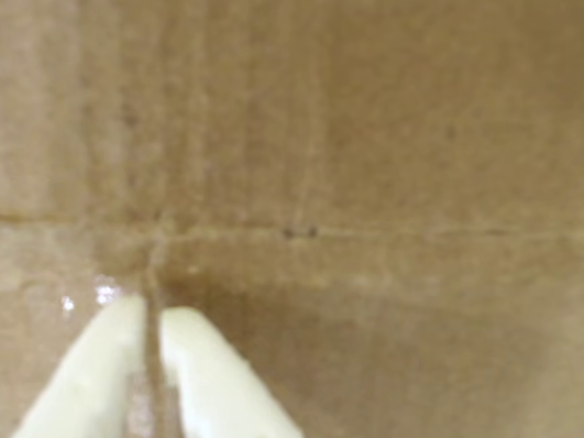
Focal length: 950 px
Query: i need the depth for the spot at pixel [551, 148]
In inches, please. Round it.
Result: 4 in
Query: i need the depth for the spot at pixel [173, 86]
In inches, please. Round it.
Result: 4 in
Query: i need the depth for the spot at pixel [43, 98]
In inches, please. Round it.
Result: 4 in
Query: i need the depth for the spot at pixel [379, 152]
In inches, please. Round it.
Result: 4 in
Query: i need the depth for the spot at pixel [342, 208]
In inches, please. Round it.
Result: 4 in
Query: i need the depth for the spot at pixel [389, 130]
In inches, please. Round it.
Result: 4 in
